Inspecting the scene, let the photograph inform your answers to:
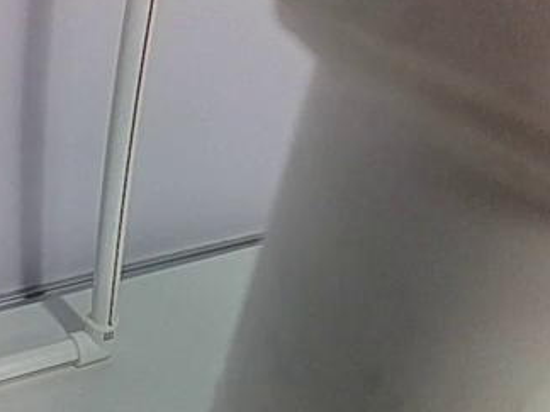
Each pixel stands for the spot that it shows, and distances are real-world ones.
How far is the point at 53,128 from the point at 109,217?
0.166 m

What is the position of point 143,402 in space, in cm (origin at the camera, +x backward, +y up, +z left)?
(-52.8, -19.1, 12.7)

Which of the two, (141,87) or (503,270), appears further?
(141,87)

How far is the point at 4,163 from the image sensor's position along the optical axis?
55.7 cm

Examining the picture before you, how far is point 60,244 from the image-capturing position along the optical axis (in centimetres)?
65.4

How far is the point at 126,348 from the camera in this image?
592 millimetres

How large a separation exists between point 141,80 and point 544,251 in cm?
41.5

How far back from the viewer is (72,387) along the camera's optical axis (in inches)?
20.40

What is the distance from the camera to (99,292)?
522 mm

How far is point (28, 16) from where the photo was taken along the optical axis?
1.651ft

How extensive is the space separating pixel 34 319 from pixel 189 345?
0.578 feet

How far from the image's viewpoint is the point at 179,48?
2.107 feet

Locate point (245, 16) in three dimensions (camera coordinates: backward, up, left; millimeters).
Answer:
(-682, 232, 33)

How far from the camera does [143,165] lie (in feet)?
2.250

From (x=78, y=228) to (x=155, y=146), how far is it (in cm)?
13.4

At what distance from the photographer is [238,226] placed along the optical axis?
2.813 ft

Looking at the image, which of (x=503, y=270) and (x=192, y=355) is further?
(x=192, y=355)

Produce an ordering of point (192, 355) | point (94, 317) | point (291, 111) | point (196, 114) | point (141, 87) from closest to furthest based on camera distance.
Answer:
point (141, 87), point (94, 317), point (192, 355), point (196, 114), point (291, 111)

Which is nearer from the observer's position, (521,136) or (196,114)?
(521,136)

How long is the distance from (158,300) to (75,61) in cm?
29.7

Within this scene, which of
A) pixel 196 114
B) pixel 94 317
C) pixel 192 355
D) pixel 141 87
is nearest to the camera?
pixel 141 87

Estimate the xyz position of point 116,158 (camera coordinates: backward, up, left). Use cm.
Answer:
(-45.2, 3.9, 12.7)
